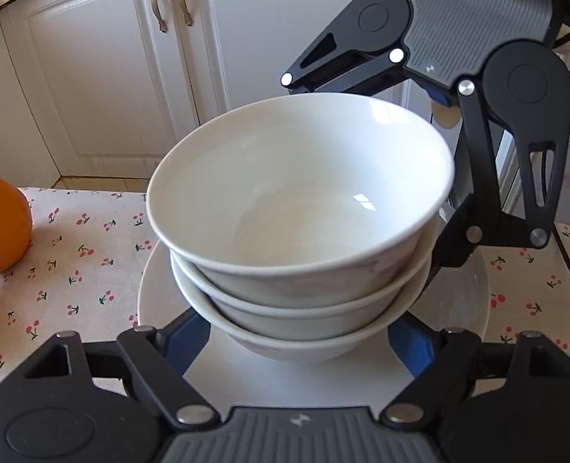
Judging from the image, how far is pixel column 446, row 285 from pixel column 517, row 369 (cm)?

About 12 cm

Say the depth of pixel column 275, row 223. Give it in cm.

About 15 cm

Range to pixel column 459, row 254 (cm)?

About 14 cm

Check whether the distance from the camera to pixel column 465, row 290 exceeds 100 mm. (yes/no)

Yes

